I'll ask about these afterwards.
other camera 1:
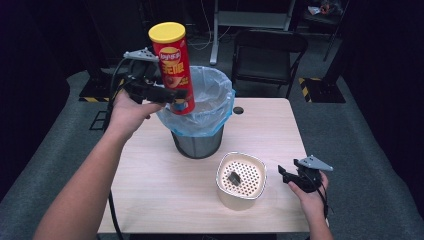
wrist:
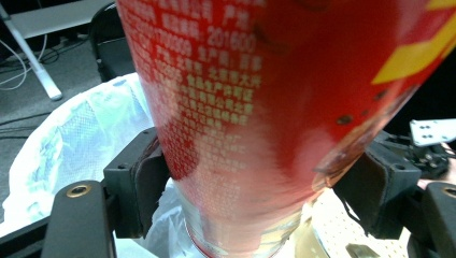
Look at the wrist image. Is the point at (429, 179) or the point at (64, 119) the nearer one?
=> The point at (64, 119).
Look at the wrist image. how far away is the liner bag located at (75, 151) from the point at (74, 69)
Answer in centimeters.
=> About 180.5 cm.
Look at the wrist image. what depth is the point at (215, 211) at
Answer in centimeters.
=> About 7.4 cm.
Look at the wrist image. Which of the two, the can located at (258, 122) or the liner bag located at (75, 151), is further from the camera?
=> The liner bag.
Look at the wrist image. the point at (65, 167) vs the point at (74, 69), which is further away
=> The point at (74, 69).
